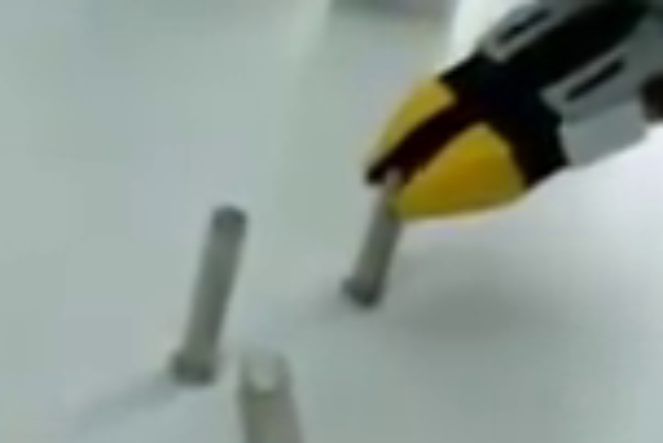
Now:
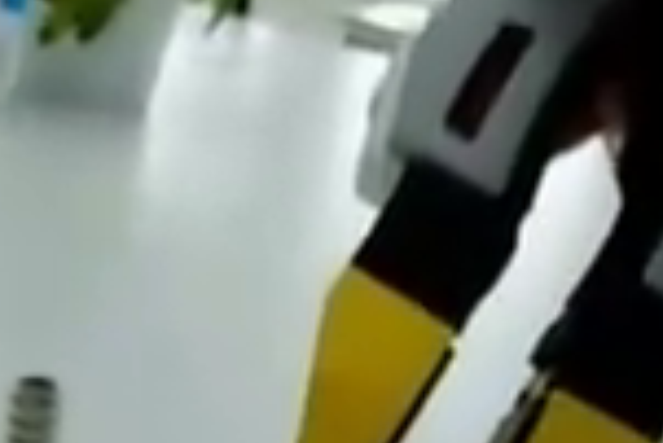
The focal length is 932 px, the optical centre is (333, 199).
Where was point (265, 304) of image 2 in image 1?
hidden
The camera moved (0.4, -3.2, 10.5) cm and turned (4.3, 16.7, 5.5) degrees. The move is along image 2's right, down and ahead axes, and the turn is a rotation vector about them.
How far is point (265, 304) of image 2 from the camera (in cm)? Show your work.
Same point in image 1: hidden, so can't triangulate
Depth by eye ≈ 48.4 cm
